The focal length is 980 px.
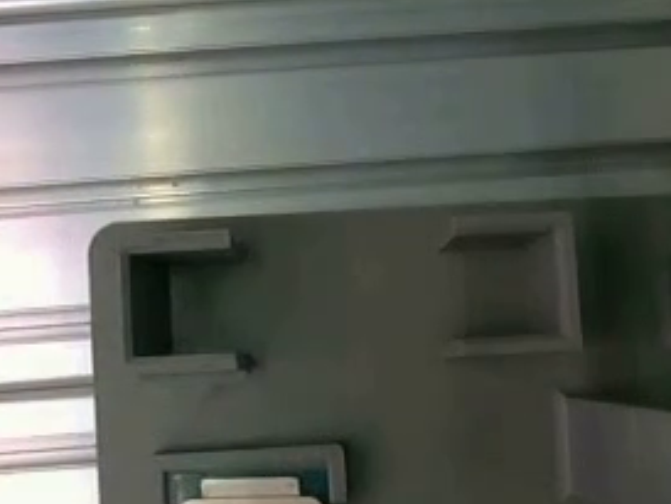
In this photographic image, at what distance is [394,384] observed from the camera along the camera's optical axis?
0.30 metres

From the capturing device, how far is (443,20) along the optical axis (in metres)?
0.32

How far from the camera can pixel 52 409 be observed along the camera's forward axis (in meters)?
0.30

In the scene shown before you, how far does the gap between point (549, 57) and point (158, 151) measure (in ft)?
0.42

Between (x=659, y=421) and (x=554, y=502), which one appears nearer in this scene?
(x=659, y=421)

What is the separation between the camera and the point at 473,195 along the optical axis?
1.021 feet

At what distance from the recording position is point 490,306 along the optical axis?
0.984 feet

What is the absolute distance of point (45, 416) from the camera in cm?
30.1

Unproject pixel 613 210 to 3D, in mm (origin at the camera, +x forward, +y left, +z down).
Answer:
(305, -87, -13)

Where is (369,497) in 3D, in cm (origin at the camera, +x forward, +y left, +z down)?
(29.4, -1.1, 7.5)

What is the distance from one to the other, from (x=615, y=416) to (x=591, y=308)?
0.06 meters

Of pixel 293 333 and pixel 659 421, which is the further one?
pixel 293 333

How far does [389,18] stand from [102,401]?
0.494 ft

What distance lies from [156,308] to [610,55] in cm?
16.4

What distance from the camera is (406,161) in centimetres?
31.2

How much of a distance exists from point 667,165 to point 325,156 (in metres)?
0.11

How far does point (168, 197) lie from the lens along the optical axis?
310 millimetres

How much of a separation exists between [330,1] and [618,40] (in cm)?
9.3

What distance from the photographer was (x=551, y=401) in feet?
0.98

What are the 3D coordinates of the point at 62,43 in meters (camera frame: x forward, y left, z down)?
(0.313, 0.086, -0.066)
